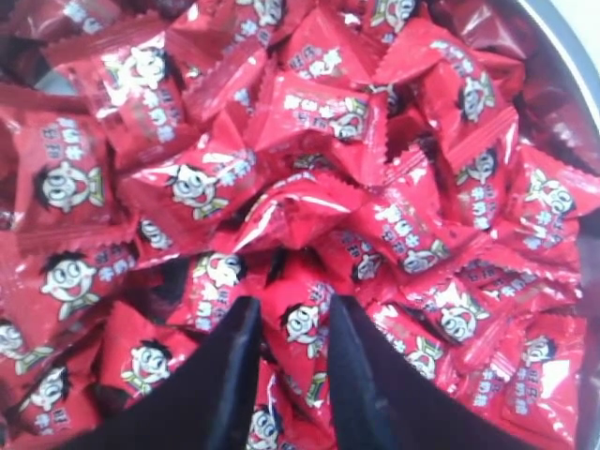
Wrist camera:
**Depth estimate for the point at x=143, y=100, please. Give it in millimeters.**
129

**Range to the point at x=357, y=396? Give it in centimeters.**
8.1

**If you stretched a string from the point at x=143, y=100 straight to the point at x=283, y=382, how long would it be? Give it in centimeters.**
9.7

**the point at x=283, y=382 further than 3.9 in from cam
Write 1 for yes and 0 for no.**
1

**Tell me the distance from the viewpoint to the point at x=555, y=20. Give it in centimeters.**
13.9

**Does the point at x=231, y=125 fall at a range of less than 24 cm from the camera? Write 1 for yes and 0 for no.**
1

